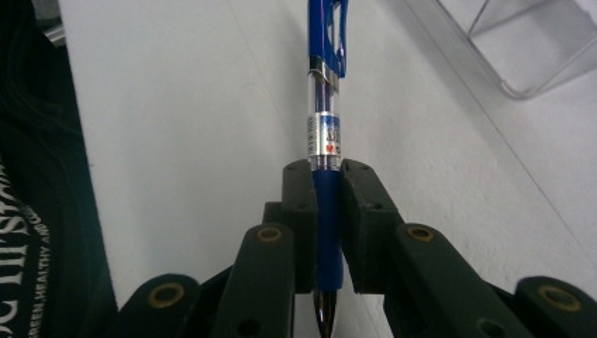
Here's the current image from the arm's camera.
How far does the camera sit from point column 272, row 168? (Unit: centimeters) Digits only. 15.5
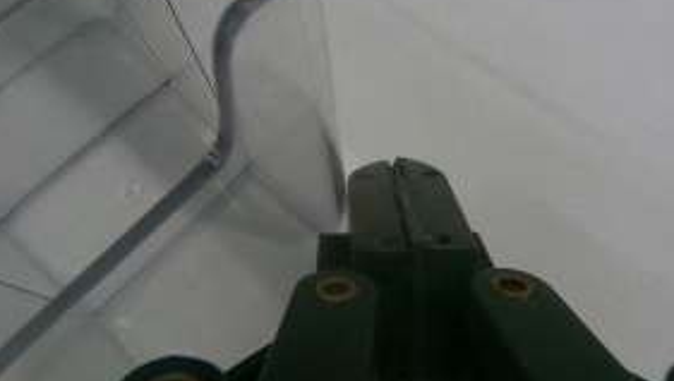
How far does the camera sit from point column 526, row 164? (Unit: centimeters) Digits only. 14.2
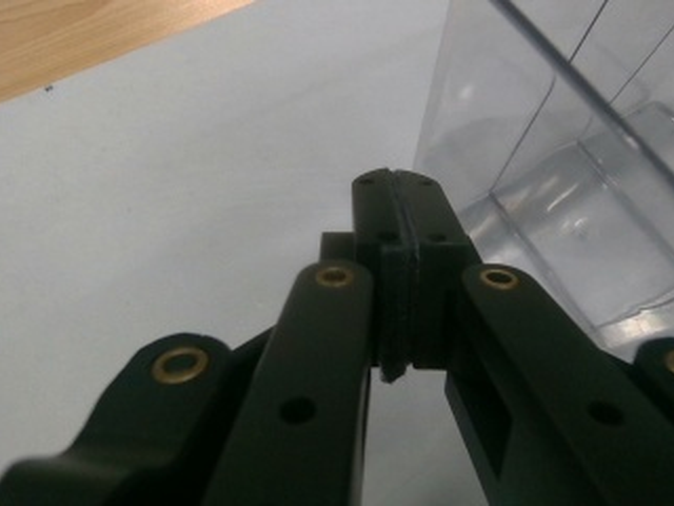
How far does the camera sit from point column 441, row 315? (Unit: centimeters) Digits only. 8.8
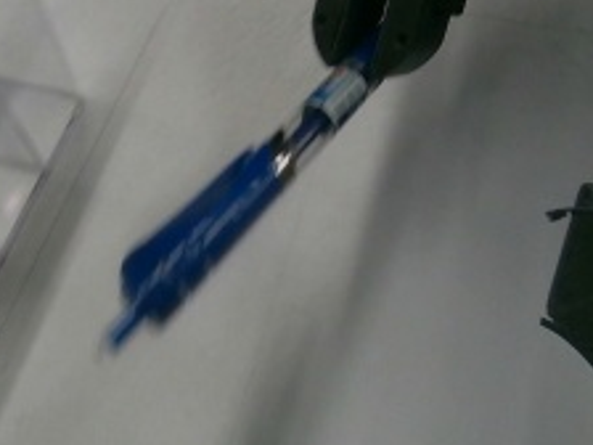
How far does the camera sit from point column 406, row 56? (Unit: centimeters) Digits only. 14.8
